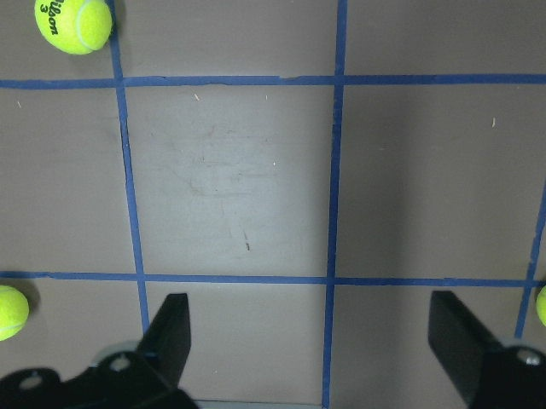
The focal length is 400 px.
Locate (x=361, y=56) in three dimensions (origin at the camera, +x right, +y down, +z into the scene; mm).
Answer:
(84, -152, 412)

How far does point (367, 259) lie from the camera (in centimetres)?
48.1

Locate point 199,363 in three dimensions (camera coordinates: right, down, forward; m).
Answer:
(-0.109, 0.216, 0.537)

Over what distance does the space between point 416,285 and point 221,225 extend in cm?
24.8

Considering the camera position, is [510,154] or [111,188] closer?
[510,154]

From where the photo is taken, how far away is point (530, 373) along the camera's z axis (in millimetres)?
92

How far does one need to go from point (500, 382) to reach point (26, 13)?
512 millimetres

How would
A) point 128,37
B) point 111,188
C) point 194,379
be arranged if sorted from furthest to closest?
point 194,379 > point 111,188 > point 128,37

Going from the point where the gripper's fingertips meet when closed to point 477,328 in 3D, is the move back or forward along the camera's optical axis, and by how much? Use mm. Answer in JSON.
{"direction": "back", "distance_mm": 45}

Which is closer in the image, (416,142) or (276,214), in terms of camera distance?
(416,142)

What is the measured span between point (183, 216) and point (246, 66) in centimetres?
18.8

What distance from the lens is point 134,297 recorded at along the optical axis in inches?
20.14

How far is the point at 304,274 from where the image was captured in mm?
491

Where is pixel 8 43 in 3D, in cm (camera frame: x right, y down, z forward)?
(-29.0, -17.1, 42.4)

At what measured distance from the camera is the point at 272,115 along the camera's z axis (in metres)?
0.435

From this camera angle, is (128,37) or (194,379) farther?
(194,379)

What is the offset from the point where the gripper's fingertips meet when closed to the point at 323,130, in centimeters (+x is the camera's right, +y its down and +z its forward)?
(3.6, -11.8, 27.8)

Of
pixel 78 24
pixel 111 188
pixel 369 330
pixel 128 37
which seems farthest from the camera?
pixel 369 330

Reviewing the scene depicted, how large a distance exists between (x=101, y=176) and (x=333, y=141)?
0.270 metres

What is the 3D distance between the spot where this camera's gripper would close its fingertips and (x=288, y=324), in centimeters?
37.2

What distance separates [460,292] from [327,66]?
1.027ft

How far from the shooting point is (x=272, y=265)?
489 mm

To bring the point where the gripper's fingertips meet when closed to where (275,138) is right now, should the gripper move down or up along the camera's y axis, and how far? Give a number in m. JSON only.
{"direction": "up", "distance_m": 0.110}

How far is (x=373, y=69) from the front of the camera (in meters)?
0.416

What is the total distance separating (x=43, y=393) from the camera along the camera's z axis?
0.089m

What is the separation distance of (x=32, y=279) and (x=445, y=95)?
0.542 m

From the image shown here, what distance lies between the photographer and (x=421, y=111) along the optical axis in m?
0.426
